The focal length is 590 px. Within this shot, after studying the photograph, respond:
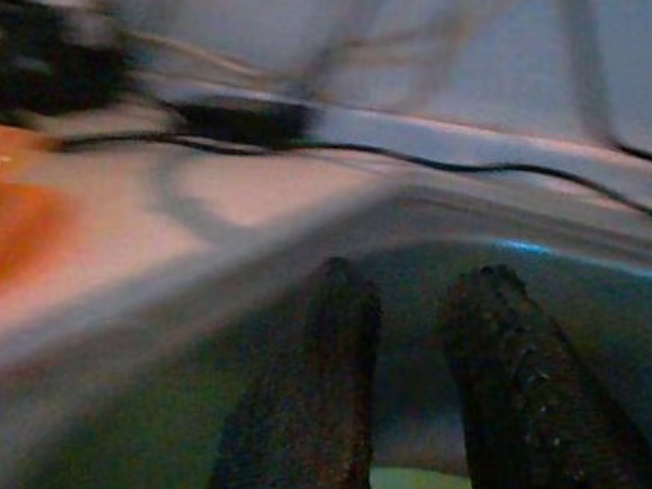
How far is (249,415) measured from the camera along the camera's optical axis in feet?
0.23

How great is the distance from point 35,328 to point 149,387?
6.6cm

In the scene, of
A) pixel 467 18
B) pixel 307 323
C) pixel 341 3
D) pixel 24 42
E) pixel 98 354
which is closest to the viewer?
pixel 307 323

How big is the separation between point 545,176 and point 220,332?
0.27 meters

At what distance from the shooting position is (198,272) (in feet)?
1.05

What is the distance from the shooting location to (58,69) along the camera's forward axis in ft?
2.03

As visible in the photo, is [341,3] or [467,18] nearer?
[467,18]

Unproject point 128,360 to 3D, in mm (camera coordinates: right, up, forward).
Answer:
(-80, -47, 246)

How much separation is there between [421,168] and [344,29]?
0.13 meters

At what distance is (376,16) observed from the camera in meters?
0.46

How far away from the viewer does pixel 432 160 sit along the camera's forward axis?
473 millimetres

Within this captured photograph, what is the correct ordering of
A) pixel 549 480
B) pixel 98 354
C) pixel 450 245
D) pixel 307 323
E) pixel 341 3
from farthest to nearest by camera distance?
1. pixel 341 3
2. pixel 450 245
3. pixel 98 354
4. pixel 307 323
5. pixel 549 480

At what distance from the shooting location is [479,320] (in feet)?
0.27

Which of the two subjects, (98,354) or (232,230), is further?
(232,230)

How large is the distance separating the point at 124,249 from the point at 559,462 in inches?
12.51

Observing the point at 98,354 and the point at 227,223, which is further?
the point at 227,223

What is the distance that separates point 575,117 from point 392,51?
153 mm

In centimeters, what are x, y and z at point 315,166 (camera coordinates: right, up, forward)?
(-0.8, 6.3, 47.8)

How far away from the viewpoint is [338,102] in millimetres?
516

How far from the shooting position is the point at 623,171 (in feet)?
1.26

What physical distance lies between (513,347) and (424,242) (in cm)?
29.4

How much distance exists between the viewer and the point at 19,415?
0.22m

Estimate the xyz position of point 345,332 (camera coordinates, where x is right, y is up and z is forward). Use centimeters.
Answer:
(0.3, -1.2, 7.7)
